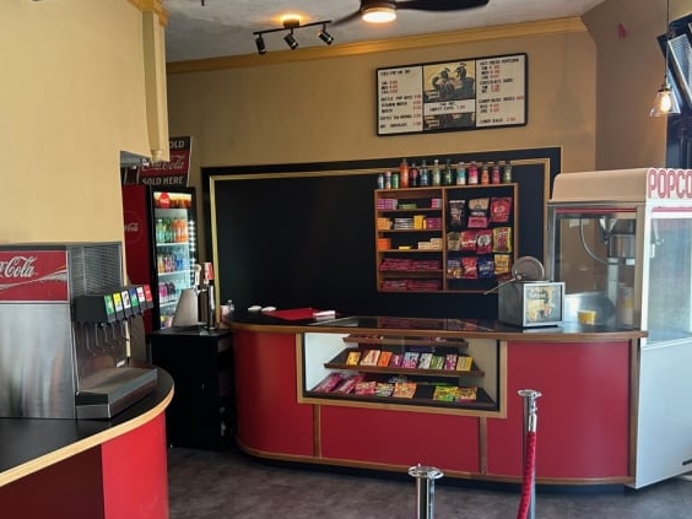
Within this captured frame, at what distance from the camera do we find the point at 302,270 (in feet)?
23.3

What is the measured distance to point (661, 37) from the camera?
5.22 meters

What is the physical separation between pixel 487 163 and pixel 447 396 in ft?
9.51

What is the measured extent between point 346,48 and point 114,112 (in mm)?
3015

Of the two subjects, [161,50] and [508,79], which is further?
[508,79]

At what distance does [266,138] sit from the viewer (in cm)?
708

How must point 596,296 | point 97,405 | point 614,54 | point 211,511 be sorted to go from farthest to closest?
point 614,54
point 596,296
point 211,511
point 97,405

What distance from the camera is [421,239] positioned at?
6.76m

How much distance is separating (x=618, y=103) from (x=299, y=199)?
10.7 feet

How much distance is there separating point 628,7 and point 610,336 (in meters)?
3.02

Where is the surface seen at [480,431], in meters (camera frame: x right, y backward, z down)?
(0.90, -4.26, 1.15)

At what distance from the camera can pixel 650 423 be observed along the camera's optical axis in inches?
167

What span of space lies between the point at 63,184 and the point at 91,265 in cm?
131

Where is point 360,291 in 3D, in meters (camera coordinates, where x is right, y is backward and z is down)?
(0.15, -6.92, 0.35)

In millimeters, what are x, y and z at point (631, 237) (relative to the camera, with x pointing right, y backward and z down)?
(1941, -4448, -147)

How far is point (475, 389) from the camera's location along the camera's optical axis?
4433mm

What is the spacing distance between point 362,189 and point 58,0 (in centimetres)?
365

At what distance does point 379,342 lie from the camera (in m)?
4.63

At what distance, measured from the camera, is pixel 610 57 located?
600 centimetres

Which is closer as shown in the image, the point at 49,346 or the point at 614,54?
the point at 49,346

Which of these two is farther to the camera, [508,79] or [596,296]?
[508,79]

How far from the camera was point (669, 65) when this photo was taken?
5155mm

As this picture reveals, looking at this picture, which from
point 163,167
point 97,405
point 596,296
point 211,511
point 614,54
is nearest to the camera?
point 97,405
